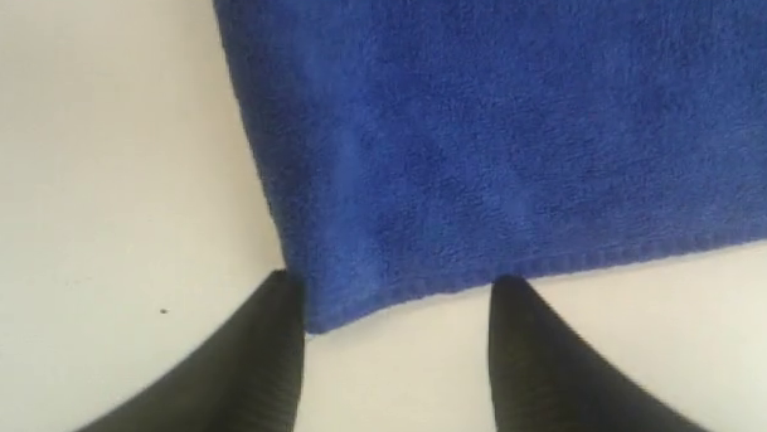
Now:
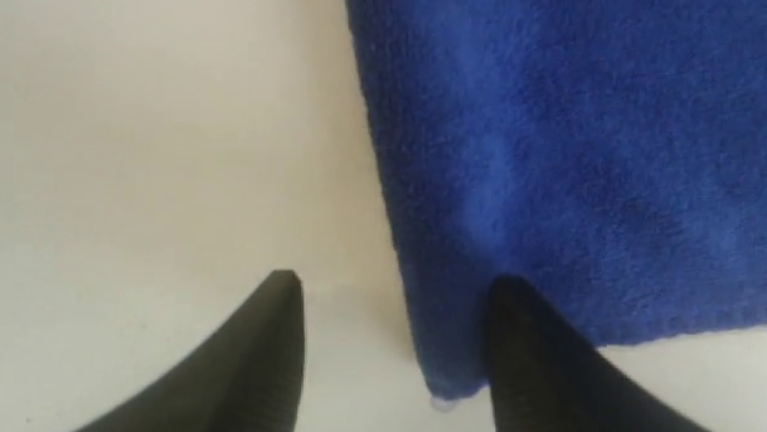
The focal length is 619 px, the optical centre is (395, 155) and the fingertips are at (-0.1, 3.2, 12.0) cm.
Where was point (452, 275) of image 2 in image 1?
[314, 232]
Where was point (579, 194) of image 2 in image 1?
[409, 176]
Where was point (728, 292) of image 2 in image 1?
[519, 249]
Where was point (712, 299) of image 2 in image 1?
[507, 254]
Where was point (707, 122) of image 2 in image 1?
[502, 120]
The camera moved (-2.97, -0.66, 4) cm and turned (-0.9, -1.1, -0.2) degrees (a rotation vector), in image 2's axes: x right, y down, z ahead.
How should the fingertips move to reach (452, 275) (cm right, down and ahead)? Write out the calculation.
In image 1: (314, 232)
Lens distortion: small
Without the rotation = (314, 232) rotated by (0.9, 1.1, 0.2) degrees = (326, 222)
Parallax in x = 326 - 452 = -126 px
Pixels from centre = 326 - 395 = -69 px
Depth = (focal length * move right - pixels from centre * move ahead) / parallax = (619 * (-2.97) - (-69) * 4) / (-126) = (-1838.43 - (-276)) / (-126) = -1562.43 / (-126) = 12.4 cm
Right of the camera = (x - centre x) * depth / focal length = (452 - 395) * 12.4 / 619 = 1.1 cm
Down from the camera = (y - centre y) * depth / focal length = (275 - 155) * 12.4 / 619 = 2.4 cm
Offset = (right, down, depth) - fingertips = (1.1, 2.4, 12.4) - (-0.1, 3.2, 12.0) = (1.2, -0.8, 0.4) cm
Between the fingers? maybe
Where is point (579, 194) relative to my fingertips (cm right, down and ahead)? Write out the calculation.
In image 1: (409, 176)
Lens distortion: small
Without the rotation = (409, 176) rotated by (0.9, 1.1, 0.2) degrees = (421, 166)
Parallax in x = 421 - 579 = -158 px
Pixels from centre = 421 - 395 = 26 px
Depth = (focal length * move right - pixels from centre * move ahead) / parallax = (619 * (-2.97) - 26 * 4) / (-158) = (-1838.43 - 104) / (-158) = -1942.43 / (-158) = 12.3 cm
Right of the camera = (x - centre x) * depth / focal length = (579 - 395) * 12.3 / 619 = 3.7 cm
Down from the camera = (y - centre y) * depth / focal length = (194 - 155) * 12.3 / 619 = 0.8 cm
Offset = (right, down, depth) - fingertips = (3.7, 0.8, 12.3) - (-0.1, 3.2, 12.0) = (3.8, -2.4, 0.3) cm
Between the fingers? no
